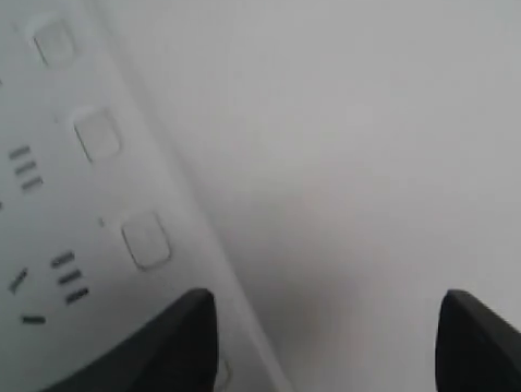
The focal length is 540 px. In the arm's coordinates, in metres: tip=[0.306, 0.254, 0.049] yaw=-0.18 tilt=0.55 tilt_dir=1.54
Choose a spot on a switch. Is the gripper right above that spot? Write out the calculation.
Switch: pixel (147, 240)
Going straight down, the gripper lands at: (336, 341)
Error right in the picture ≈ -0.056 m
Error up in the picture ≈ 0.030 m
Picture right, in the arm's axes = (cos(yaw), sin(yaw)) = (cos(-0.18), sin(-0.18)) = (0.984, -0.179)
Picture up, in the arm's axes = (-sin(yaw), cos(yaw)) = (0.179, 0.984)
Move = error right * picture right + error up * picture up = -0.056 * (0.984, -0.179) + 0.030 * (0.179, 0.984) = (-0.050, 0.040) m
Goal = tip + move = (0.306, 0.254) + (-0.050, 0.040) = (0.256, 0.294) m
Length of the move = sqrt((-0.050)^2 + 0.040^2) = 0.064 m
Lined up (within 0.02 m)? 0.064 >= 0.02, so no
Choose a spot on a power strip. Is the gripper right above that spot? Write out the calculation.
Power strip: pixel (48, 217)
Going straight down, the gripper lands at: (336, 341)
Error right in the picture ≈ -0.088 m
Error up in the picture ≈ 0.038 m
Picture right, in the arm's axes = (cos(yaw), sin(yaw)) = (cos(-0.18), sin(-0.18)) = (0.984, -0.179)
Picture up, in the arm's axes = (-sin(yaw), cos(yaw)) = (0.179, 0.984)
Move = error right * picture right + error up * picture up = -0.088 * (0.984, -0.179) + 0.038 * (0.179, 0.984) = (-0.080, 0.053) m
Goal = tip + move = (0.306, 0.254) + (-0.080, 0.053) = (0.226, 0.307) m
Length of the move = sqrt((-0.080)^2 + 0.053^2) = 0.096 m
Lined up (within 0.02 m)? 0.096 >= 0.02, so no
